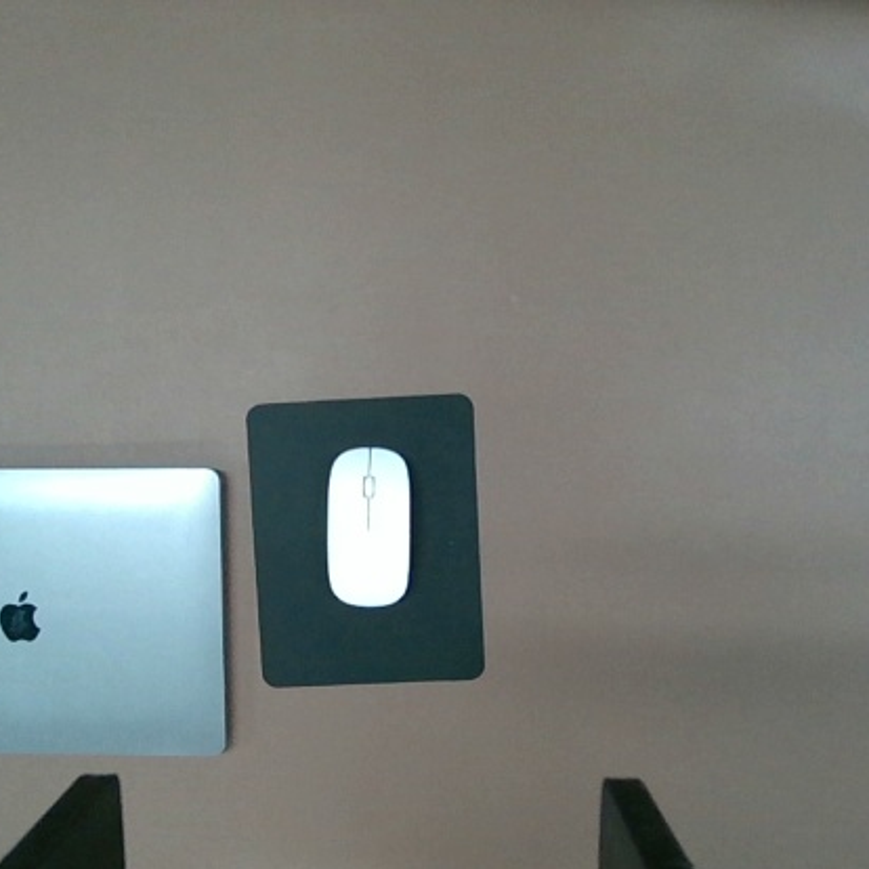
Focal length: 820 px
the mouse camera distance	57.2 centimeters
